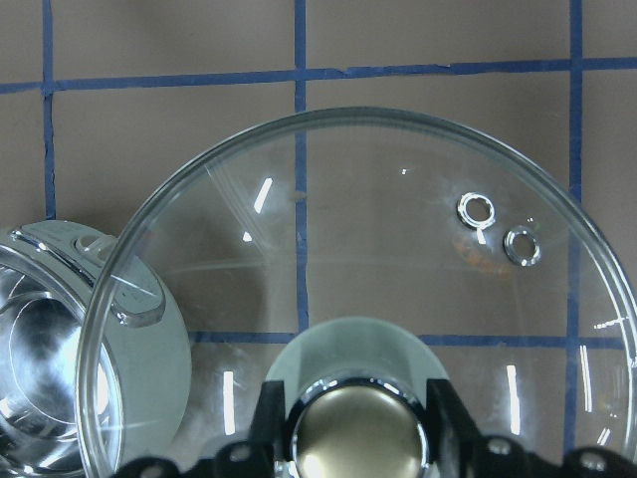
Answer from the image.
From the camera, how far is the spot at pixel x=374, y=443, in m?
0.132
Camera distance of the spot at pixel x=449, y=72, in m?
0.399
I need to know which is nearer the camera, the spot at pixel x=64, y=383 or the spot at pixel x=196, y=159.
spot at pixel x=196, y=159
